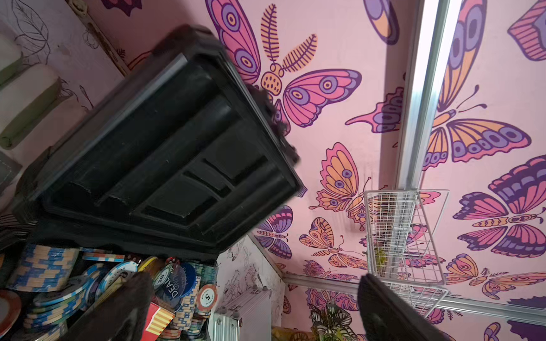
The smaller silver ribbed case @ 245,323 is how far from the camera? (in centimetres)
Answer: Close to 47.9 cm.
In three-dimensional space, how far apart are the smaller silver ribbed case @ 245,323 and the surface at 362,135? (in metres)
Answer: About 0.444 m apart.
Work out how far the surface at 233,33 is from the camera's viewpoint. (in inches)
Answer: It's about 10.9 in away.
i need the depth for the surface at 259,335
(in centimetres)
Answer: Estimated at 54.4 cm.
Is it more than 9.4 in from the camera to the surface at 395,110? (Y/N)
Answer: Y.
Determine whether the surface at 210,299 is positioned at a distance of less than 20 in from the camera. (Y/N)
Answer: Y.
